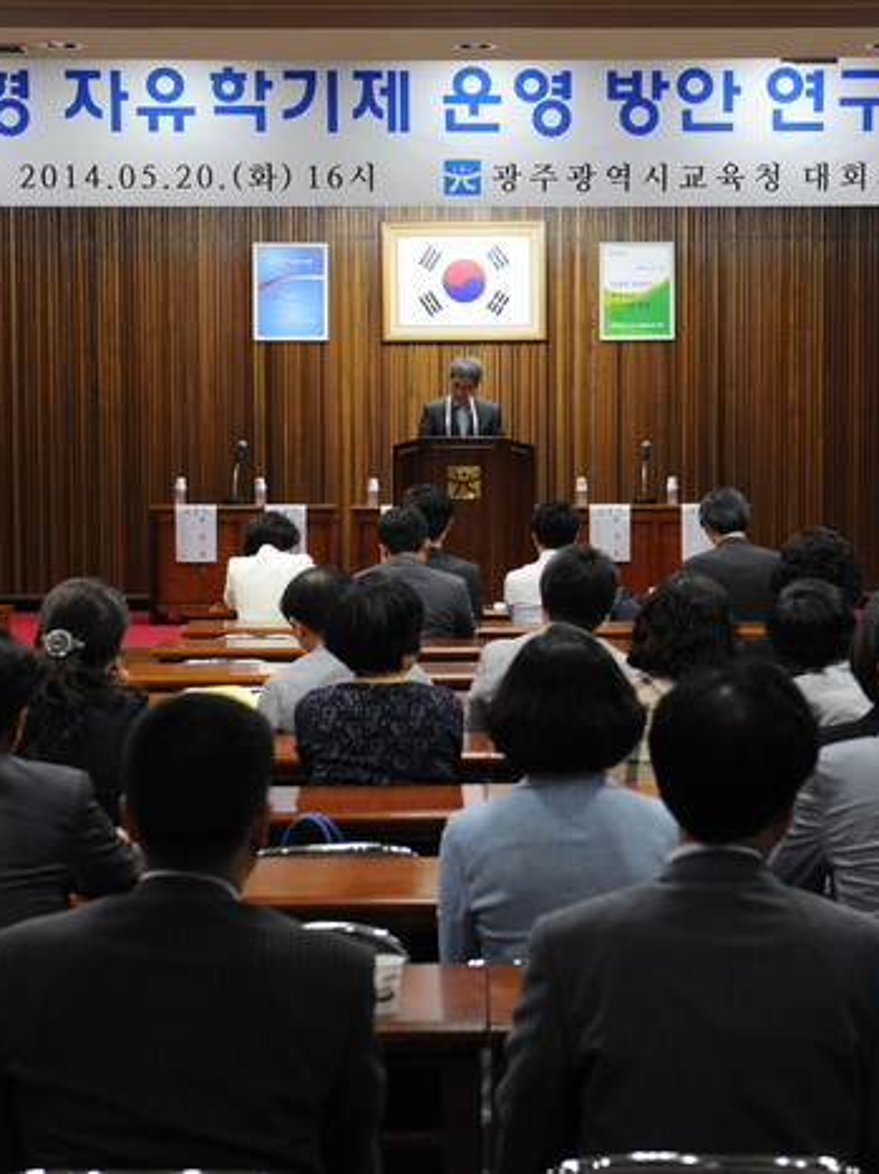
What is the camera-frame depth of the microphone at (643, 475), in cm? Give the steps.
Edge pixels: (651, 441), (643, 504)
True size across the line of sight ≈ 39.9 cm
Apparent size = √((651 − 643)² + (504 − 441)²) = 64 px
Focal length ≈ 2840 px
Depth = focal length × true size / apparent size = 2840 × 39.9 / 64 = 1770.6 cm
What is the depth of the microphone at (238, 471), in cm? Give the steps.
Edge pixels: (244, 439), (233, 503)
True size across the line of sight ≈ 41.3 cm
Apparent size = √((244 − 233)² + (503 − 439)²) = 65 px
Depth = focal length × true size / apparent size = 2840 × 41.3 / 65 = 1804.5 cm
